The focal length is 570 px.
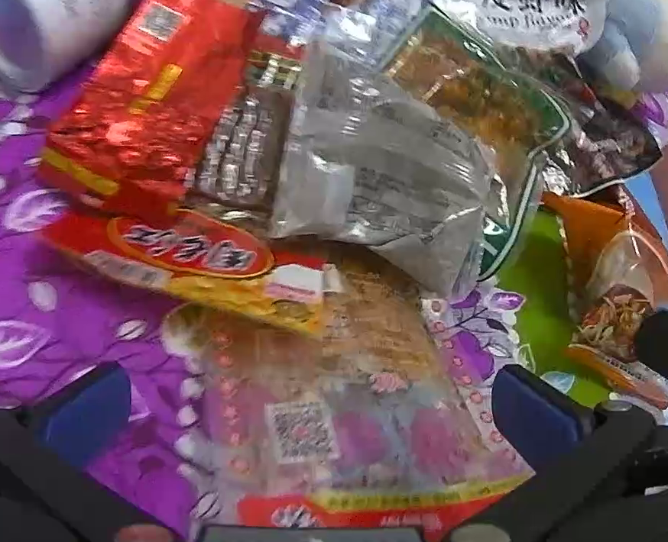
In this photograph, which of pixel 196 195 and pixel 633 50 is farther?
pixel 633 50

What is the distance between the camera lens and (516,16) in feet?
0.966

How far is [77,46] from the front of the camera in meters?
0.192

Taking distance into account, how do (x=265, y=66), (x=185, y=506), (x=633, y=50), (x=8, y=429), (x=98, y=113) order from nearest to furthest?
(x=8, y=429) → (x=185, y=506) → (x=98, y=113) → (x=265, y=66) → (x=633, y=50)

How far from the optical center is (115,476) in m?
0.146

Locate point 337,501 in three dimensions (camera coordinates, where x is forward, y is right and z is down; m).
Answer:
(0.143, 0.001, 0.061)

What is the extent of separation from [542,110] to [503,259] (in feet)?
0.285

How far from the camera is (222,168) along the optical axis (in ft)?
0.654

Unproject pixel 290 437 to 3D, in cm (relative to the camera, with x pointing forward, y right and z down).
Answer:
(15.7, -1.2, 4.7)

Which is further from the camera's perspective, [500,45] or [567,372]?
[500,45]

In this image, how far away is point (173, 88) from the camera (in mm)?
196

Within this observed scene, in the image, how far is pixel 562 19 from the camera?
0.291m

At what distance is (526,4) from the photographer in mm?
296

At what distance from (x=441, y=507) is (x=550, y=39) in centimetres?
25.4

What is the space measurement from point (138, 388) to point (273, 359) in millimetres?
43

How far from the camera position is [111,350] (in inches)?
6.37

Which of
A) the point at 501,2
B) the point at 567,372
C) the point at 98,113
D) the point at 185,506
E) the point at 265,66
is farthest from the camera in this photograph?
the point at 501,2

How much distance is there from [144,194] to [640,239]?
0.204m

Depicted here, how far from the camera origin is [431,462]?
17.2 cm

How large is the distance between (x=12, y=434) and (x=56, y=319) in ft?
0.285

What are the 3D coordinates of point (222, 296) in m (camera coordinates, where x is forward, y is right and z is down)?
(0.171, -0.034, 0.008)

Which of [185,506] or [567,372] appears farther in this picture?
[567,372]

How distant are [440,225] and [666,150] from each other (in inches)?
9.65
